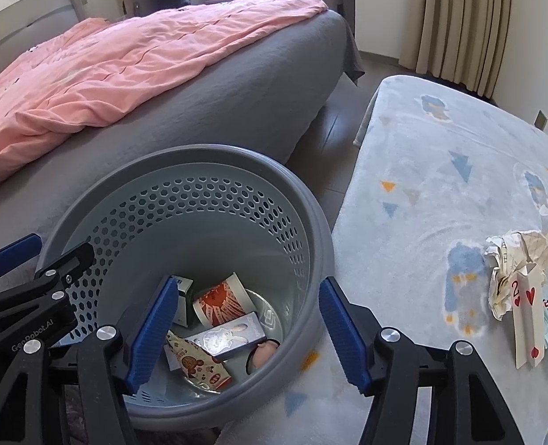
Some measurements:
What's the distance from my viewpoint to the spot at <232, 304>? The spot at <232, 304> sits about 0.369 metres away.
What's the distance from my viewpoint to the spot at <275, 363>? The spot at <275, 363> sits about 0.137 metres away.
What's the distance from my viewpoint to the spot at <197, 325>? The spot at <197, 325> sits about 0.391 metres away.
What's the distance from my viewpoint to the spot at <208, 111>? The spot at <208, 111> sits about 0.369 metres away.
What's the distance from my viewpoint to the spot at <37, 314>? The spot at <37, 314> sits about 0.080 metres away.
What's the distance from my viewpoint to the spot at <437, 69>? The spot at <437, 69> sits about 1.339 metres away.
